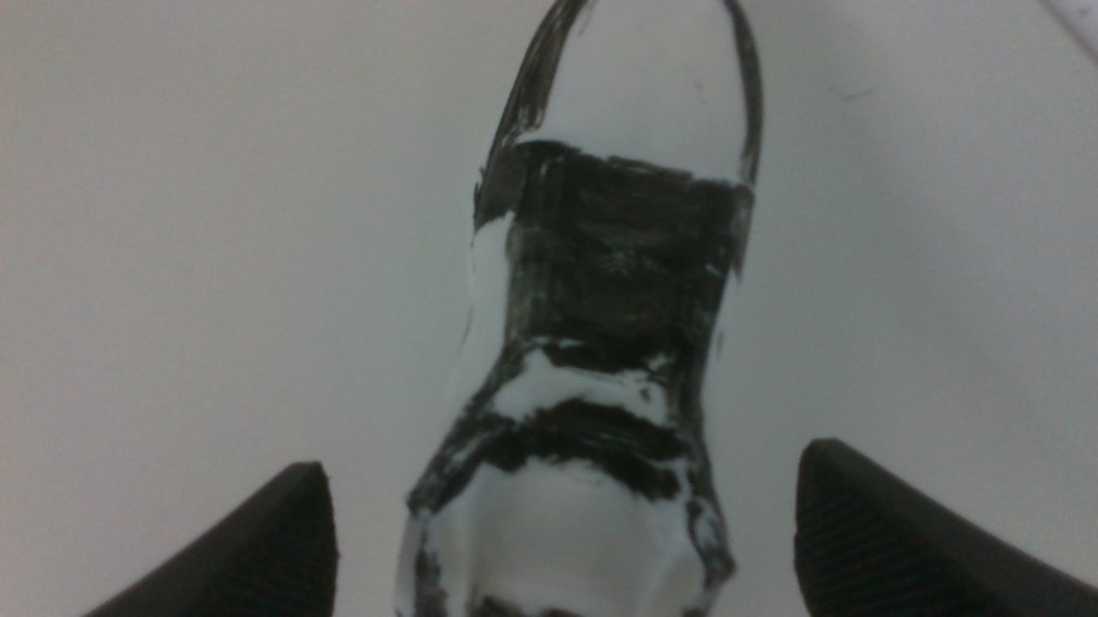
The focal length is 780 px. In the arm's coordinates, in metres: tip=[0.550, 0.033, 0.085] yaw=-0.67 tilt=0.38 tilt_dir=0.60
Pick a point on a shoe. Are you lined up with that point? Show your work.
Shoe: pixel (601, 326)
Where the gripper would land: (574, 510)
Gap right in the image ≈ 0.006 m
Gap up in the image ≈ 0.028 m
Image right, in the arm's axes = (cos(yaw), sin(yaw)) = (cos(-0.67), sin(-0.67)) = (0.784, -0.621)
Image up, in the arm's axes = (-sin(yaw), cos(yaw)) = (0.621, 0.784)
Move = gap right · image right + gap up · image up = 0.006 · (0.784, -0.621) + 0.028 · (0.621, 0.784) = (0.022, 0.018) m
Goal = tip + move = (0.550, 0.033) + (0.022, 0.018) = (0.572, 0.051) m
Length of the move = √(0.022² + 0.018²) = 0.028 m
Lined up (within 0.02 m)? 0.028 ≥ 0.02, so no
